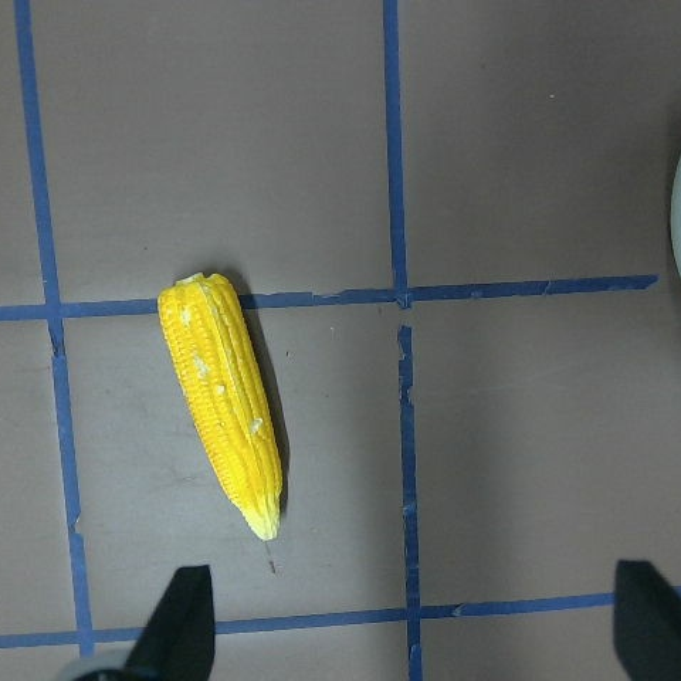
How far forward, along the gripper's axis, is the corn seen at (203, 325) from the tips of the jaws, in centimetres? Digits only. 25.3
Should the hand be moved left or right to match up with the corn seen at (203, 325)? left
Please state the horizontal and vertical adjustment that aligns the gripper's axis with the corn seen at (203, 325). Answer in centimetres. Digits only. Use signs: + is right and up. [-10.8, 4.2]
